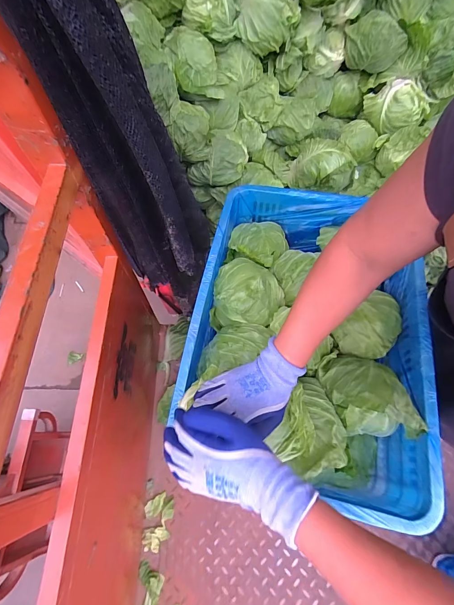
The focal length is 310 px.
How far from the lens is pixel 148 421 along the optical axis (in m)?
1.150

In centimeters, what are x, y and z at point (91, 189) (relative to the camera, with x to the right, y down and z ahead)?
(-24.6, -20.6, 53.4)

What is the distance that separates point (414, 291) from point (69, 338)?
8.329 ft

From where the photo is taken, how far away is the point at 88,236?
635 mm

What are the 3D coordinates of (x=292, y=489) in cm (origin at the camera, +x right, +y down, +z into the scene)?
(6.7, 18.9, 33.2)

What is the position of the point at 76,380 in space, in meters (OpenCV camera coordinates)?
(-1.159, 0.589, 2.370)

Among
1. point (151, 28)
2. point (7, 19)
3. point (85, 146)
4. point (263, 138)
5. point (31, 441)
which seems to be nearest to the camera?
point (7, 19)

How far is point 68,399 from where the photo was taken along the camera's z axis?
236.8 centimetres

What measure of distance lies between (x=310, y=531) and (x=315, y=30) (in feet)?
3.823

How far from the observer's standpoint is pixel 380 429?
1.854ft

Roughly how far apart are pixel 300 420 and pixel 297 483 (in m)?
0.188

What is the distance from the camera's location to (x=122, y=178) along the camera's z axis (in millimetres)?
564

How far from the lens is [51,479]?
184.1cm

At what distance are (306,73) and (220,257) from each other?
2.547 feet

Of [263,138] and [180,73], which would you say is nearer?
[180,73]

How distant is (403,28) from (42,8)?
99.4cm

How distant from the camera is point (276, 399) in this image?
0.452 metres

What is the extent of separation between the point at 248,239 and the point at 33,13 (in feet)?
1.717

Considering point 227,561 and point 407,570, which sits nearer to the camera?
point 407,570

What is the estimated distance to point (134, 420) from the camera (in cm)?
113.0

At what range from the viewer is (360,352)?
2.075ft

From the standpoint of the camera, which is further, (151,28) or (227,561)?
(227,561)

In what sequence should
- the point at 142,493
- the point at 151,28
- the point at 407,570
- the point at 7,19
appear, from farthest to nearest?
1. the point at 142,493
2. the point at 151,28
3. the point at 7,19
4. the point at 407,570
